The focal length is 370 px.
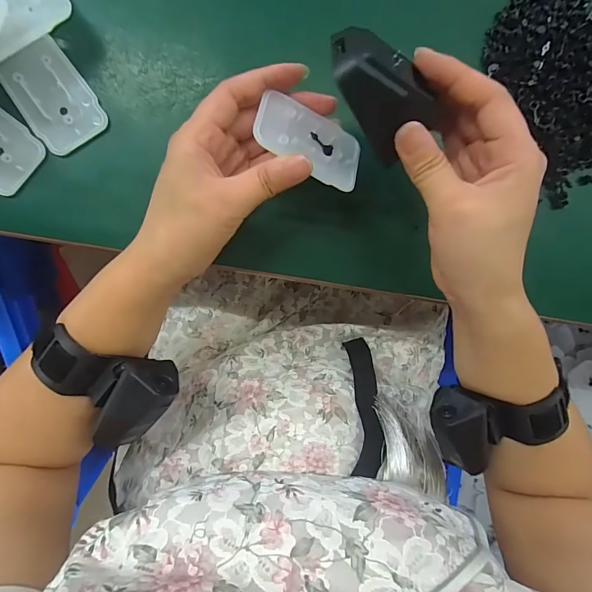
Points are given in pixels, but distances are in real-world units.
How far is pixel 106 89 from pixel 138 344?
0.552 ft

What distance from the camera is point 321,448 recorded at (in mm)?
286

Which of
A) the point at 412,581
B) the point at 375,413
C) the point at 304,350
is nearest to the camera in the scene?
the point at 412,581

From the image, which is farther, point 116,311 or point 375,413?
point 375,413

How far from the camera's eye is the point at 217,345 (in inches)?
15.14

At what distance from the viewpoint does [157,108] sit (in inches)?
9.72

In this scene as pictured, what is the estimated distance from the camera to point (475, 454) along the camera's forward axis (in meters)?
0.26

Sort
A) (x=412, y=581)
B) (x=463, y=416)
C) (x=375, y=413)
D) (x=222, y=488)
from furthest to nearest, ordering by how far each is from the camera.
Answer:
(x=375, y=413) → (x=463, y=416) → (x=222, y=488) → (x=412, y=581)

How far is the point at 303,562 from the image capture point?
0.19 m

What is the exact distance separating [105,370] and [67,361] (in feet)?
0.07

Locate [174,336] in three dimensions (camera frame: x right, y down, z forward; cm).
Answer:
(-12.5, 4.2, 37.8)

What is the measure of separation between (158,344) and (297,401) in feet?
0.55

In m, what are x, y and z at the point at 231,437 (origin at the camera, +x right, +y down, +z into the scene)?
(-0.052, 0.113, 0.294)

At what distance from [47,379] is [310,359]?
21.6 cm

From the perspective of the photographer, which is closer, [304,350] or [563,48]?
[563,48]

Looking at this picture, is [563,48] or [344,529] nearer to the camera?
[344,529]

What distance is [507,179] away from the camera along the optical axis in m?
0.19

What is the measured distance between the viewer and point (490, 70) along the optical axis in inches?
10.36

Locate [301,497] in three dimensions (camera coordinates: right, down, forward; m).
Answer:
(0.003, 0.116, 0.212)

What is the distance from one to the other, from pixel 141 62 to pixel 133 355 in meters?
0.19

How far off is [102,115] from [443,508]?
0.33m

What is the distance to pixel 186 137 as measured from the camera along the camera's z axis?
0.20 m

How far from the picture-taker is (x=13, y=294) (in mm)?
366
